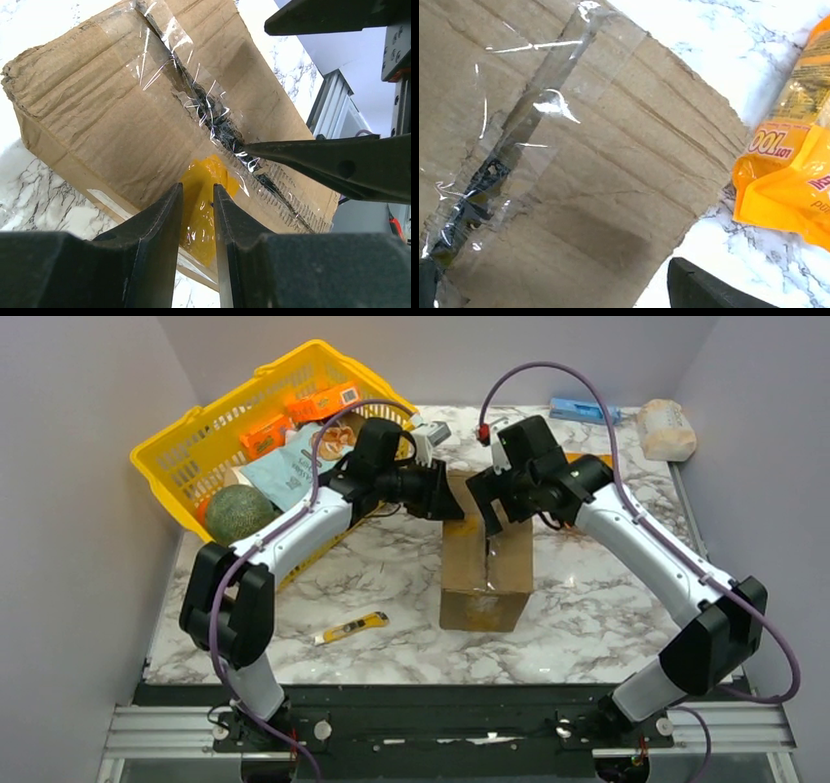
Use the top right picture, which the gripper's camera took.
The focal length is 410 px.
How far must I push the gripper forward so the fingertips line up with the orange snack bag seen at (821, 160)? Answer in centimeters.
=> ~12.9 cm
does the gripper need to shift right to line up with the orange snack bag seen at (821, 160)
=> yep
